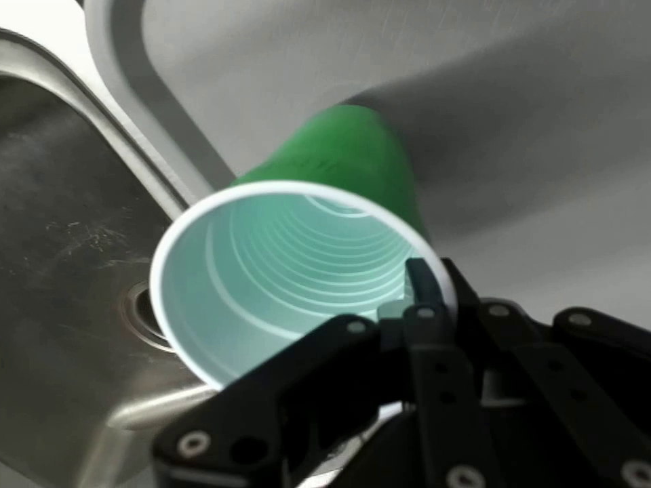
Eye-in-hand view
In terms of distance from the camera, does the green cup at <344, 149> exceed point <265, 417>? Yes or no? Yes
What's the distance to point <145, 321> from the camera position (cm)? Around 57.2 cm
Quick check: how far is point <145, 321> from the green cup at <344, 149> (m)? Around 0.474 m
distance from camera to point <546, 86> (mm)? Around 240 mm
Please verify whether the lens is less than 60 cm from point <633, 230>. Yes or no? Yes
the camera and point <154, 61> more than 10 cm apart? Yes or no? Yes
